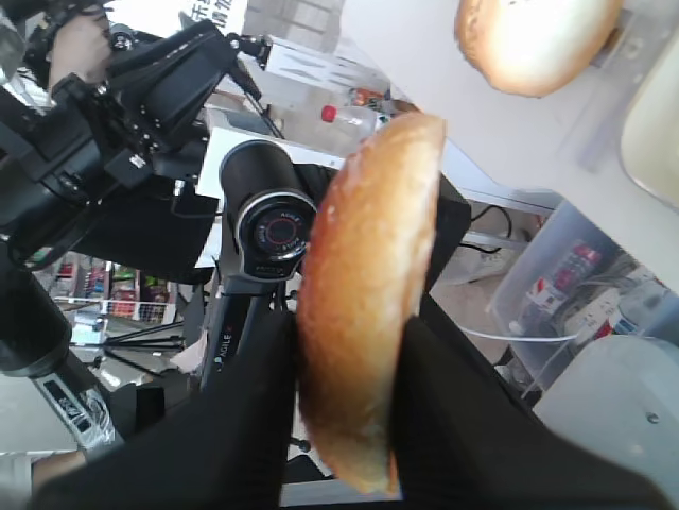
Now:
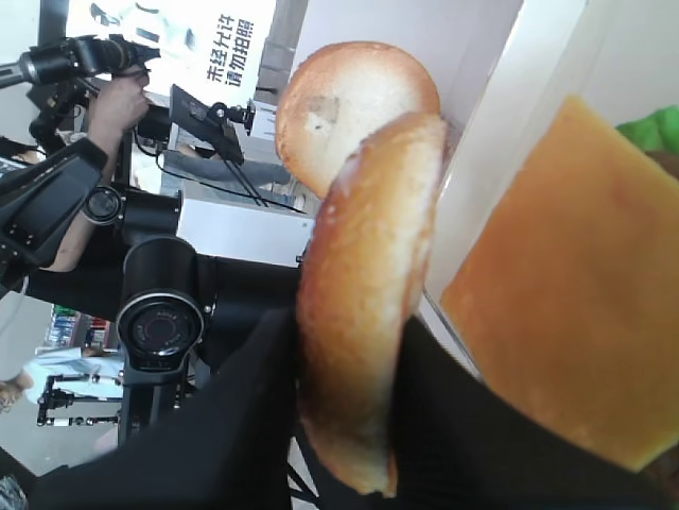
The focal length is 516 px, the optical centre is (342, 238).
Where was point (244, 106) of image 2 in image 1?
[258, 39]
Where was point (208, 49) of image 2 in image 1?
out of view
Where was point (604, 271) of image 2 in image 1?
out of view
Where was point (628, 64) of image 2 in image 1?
out of view
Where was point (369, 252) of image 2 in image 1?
moved
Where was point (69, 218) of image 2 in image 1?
[198, 104]
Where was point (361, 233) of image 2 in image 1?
moved
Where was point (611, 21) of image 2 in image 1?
out of view
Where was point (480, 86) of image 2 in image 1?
out of view
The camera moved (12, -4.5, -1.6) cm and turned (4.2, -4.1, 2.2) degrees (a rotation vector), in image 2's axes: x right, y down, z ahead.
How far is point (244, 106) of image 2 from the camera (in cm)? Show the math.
In image 1: (258, 39)
Lens distortion: small
Corrected for the turn = (258, 39) rotated by (-4.2, 4.1, -2.2) degrees = (291, 85)
Disparity in x = 291 - 244 = 47 px
Pixels from centre = 291 - 342 = -51 px
Depth = (focal length * move right - pixels from centre * move ahead) / disparity = (516 * 12 - (-51) * (-1.6)) / 47 = (6192 - 81.6) / 47 = 6110.4 / 47 = 130.0 cm
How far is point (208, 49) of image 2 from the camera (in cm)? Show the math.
In image 1: out of view, so can't triangulate
Depth: about 313.3 cm
